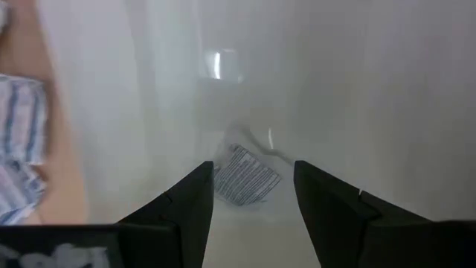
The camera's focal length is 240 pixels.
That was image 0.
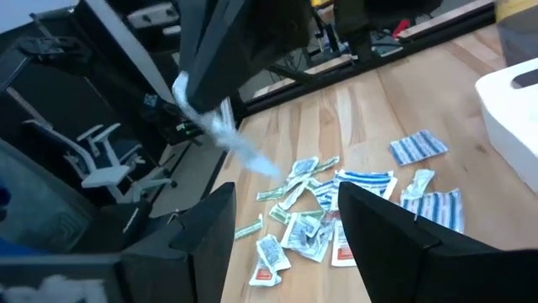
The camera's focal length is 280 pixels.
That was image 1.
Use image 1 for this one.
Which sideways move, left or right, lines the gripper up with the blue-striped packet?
right
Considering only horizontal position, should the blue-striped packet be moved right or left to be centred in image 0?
right
